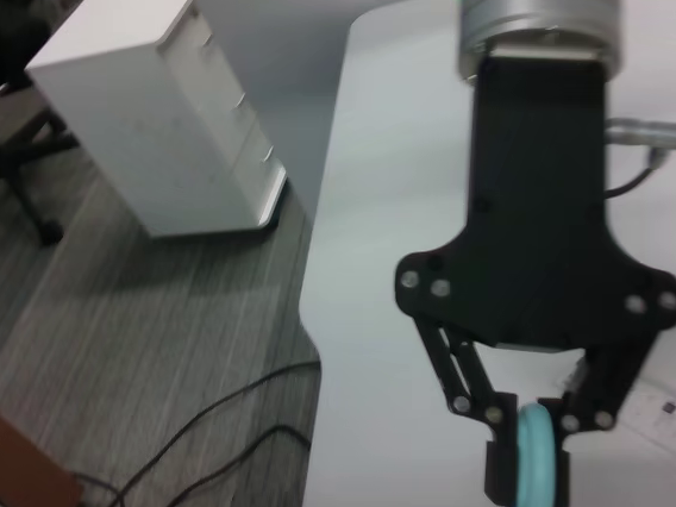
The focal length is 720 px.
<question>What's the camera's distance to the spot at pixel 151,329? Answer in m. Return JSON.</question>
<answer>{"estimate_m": 1.718}</answer>
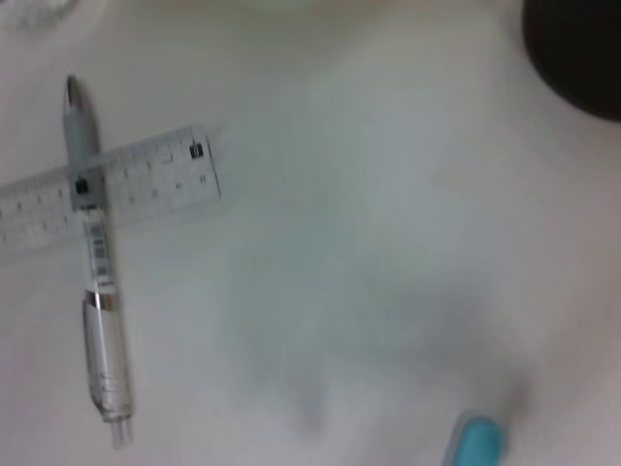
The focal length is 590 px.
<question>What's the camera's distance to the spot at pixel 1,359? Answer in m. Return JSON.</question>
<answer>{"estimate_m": 0.246}</answer>
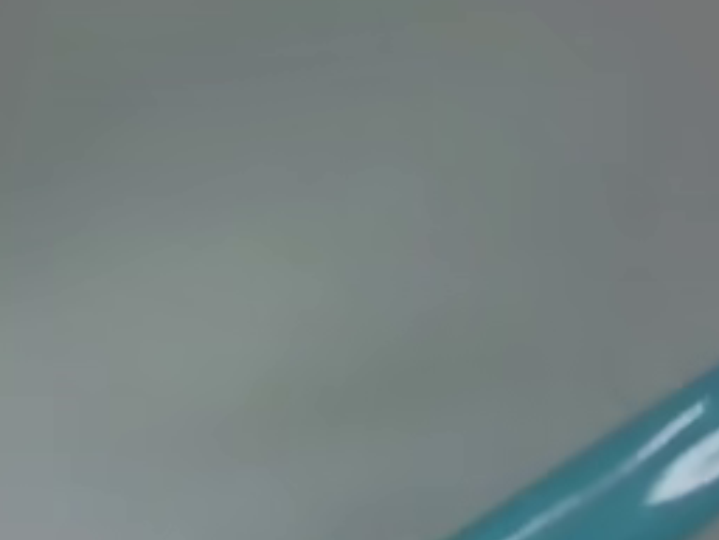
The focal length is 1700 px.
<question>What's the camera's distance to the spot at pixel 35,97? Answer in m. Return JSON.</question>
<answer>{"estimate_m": 0.234}</answer>
